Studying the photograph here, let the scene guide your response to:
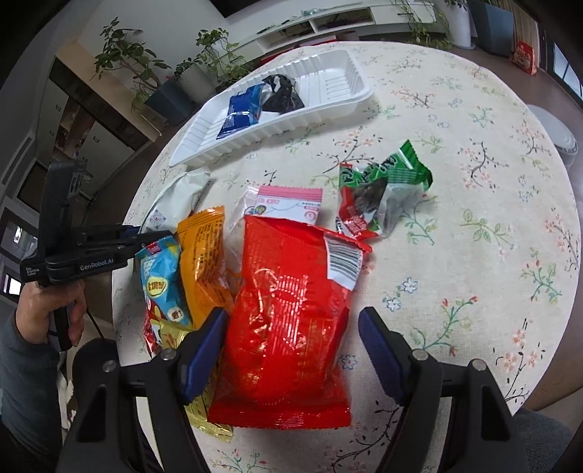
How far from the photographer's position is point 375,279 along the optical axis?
0.129 metres

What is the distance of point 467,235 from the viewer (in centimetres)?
11.0

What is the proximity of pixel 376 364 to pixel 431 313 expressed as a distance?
0.050 metres

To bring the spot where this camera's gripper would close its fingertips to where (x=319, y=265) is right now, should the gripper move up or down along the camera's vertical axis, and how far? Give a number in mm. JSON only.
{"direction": "up", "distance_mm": 30}

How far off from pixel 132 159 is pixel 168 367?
12.696ft

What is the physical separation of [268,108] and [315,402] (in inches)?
10.83

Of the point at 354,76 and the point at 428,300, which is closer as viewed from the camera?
the point at 428,300

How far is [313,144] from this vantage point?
199mm

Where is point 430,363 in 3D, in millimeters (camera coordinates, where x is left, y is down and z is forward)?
(-50, 40, 62)

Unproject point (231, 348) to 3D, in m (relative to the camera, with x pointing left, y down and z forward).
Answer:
(0.029, 0.045, 0.097)

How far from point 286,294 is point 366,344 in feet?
0.151

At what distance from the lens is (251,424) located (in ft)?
0.290

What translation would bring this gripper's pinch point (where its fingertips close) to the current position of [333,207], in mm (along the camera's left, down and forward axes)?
(-30, -71, 33)

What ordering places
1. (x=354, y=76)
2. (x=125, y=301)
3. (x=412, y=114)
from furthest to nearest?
(x=125, y=301) > (x=354, y=76) > (x=412, y=114)

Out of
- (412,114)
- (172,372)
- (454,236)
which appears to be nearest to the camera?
(172,372)

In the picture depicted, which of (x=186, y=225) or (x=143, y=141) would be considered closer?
(x=186, y=225)

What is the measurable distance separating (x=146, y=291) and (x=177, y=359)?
0.301ft

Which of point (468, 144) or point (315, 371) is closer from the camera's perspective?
point (315, 371)

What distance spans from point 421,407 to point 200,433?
0.516 ft

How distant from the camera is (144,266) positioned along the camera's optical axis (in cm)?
14.3

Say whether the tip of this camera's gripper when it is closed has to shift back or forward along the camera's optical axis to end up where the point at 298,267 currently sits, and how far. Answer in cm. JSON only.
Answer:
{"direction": "back", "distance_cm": 2.0}

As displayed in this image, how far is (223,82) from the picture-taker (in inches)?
65.40

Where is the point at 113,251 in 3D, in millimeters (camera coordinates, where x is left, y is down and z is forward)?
(152, -2, 144)

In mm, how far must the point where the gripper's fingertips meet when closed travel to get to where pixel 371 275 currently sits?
53

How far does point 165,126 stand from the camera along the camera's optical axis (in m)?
2.304

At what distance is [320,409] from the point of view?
3.72 inches

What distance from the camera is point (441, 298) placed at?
106mm
